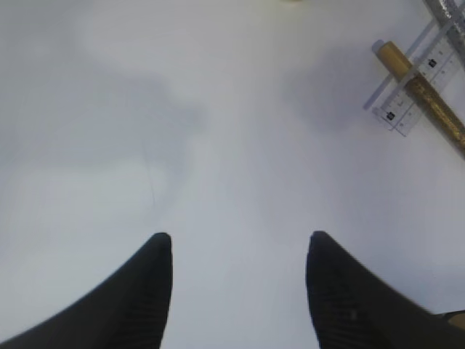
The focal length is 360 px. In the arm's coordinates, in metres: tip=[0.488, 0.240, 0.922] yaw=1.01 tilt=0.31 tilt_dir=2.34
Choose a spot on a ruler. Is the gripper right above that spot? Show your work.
Ruler: pixel (431, 54)
Going straight down, the gripper lands at: (221, 190)
Offset right in the image ≈ 0.157 m
Offset up in the image ≈ 0.105 m
Image right, in the arm's axes = (cos(yaw), sin(yaw)) = (cos(1.01), sin(1.01)) = (0.532, 0.847)
Image up, in the arm's axes = (-sin(yaw), cos(yaw)) = (-0.847, 0.532)
Move = offset right · image right + offset up · image up = 0.157 · (0.532, 0.847) + 0.105 · (-0.847, 0.532) = (-0.005, 0.189) m
Target = tip + move = (0.488, 0.240) + (-0.005, 0.189) = (0.483, 0.429) m
Length of the move = √((-0.005)² + 0.189²) = 0.189 m
Lined up (within 0.02 m)? 0.189 ≥ 0.02, so no
